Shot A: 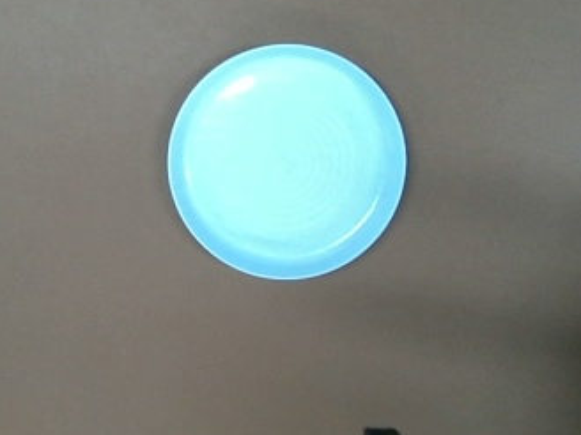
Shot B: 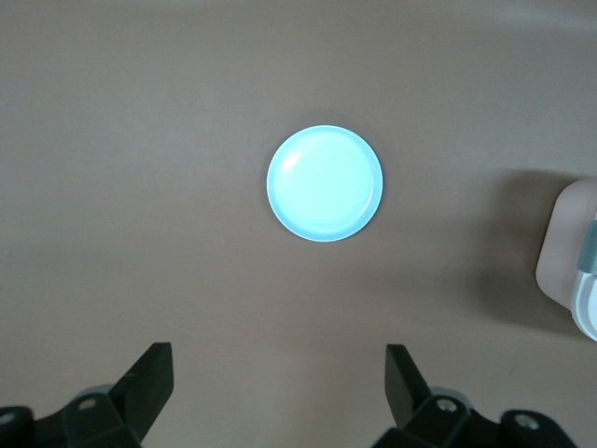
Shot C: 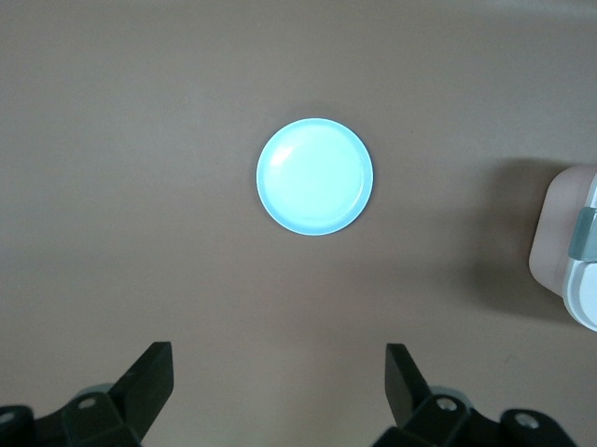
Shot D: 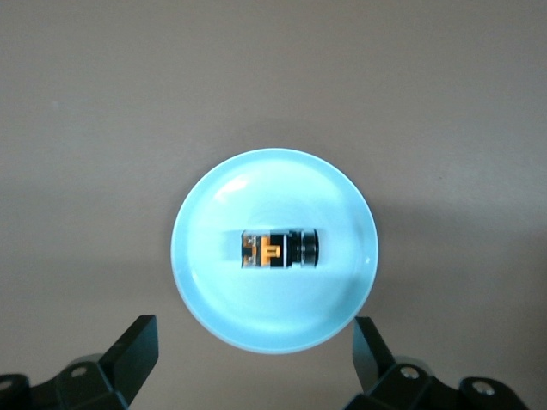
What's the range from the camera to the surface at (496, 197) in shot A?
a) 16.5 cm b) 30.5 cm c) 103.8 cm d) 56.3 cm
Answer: d
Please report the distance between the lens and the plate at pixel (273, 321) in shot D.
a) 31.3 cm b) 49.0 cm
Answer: a
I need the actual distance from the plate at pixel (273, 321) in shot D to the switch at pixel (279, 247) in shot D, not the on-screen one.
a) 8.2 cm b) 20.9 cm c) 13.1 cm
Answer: a
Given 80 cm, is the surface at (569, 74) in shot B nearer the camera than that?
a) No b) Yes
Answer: b
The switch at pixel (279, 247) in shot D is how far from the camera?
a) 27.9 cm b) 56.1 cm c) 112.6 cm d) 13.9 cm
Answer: a
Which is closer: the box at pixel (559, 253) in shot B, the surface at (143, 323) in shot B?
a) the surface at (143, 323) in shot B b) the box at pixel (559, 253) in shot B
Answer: b
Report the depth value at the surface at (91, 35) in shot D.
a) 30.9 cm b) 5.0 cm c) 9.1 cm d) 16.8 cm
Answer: a
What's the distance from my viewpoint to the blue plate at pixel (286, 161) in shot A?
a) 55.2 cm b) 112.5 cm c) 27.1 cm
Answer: a
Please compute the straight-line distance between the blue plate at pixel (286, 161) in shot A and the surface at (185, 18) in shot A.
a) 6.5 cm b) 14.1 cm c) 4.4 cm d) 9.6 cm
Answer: b
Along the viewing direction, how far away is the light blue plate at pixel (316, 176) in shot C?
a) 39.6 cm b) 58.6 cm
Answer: b
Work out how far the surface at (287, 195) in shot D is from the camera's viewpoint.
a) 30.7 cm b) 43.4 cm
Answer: a
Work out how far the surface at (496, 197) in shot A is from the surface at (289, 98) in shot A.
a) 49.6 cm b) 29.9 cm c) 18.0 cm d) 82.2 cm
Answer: c
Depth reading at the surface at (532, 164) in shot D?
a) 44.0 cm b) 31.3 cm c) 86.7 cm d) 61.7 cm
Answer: b
